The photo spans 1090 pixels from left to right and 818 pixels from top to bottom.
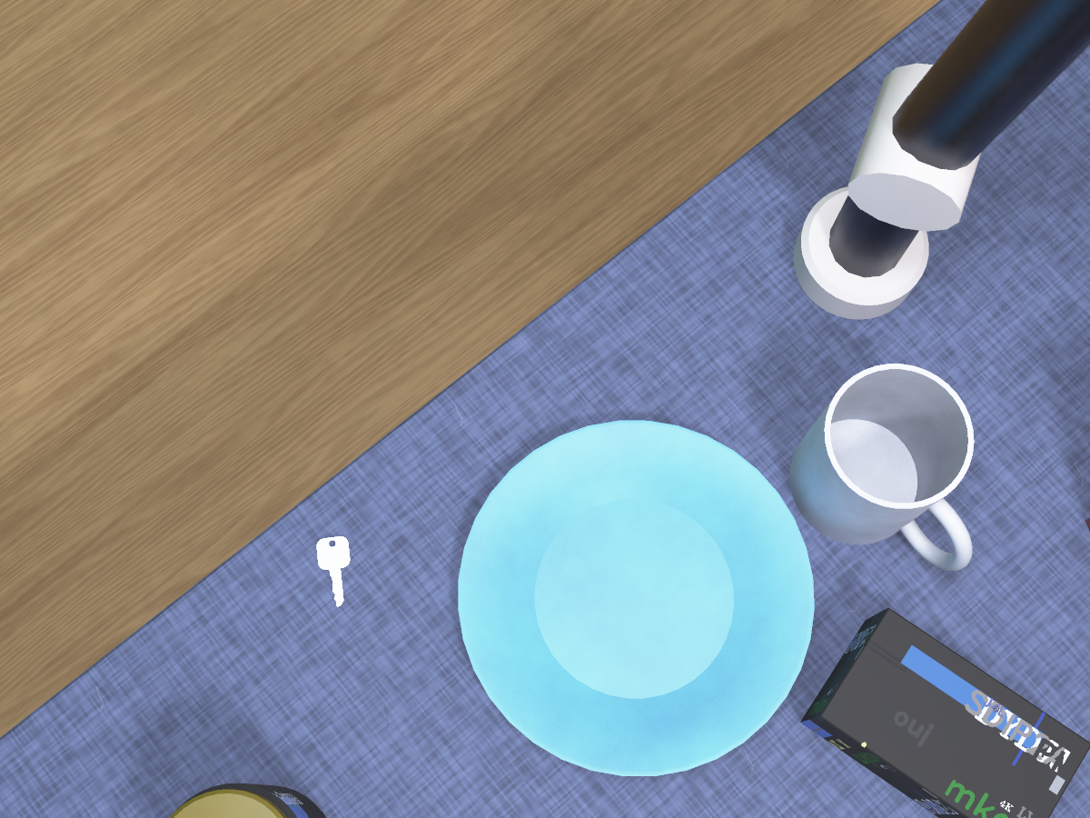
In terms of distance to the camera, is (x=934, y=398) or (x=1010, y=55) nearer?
(x=1010, y=55)

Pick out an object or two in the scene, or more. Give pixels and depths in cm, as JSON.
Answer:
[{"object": "key", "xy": [334, 563], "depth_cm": 87.4}]

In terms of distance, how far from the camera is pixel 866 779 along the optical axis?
84.8 cm

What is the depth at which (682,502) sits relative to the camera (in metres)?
0.882

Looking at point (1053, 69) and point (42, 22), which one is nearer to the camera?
point (1053, 69)

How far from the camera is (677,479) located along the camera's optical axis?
2.890 ft

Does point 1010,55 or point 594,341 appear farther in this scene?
point 594,341

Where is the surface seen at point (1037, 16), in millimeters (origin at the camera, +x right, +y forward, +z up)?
(196, 593, 156)

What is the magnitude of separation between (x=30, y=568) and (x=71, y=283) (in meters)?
0.320

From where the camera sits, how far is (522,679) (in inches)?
33.37

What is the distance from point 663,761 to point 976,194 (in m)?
0.404

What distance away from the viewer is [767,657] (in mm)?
851

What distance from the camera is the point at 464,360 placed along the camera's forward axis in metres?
1.645

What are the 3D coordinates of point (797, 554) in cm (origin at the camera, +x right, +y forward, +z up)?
(14.5, 86.0, -8.4)

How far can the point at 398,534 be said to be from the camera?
882mm

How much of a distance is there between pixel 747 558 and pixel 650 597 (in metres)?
0.061

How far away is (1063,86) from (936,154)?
0.290m

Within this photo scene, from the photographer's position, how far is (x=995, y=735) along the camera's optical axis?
0.794 m
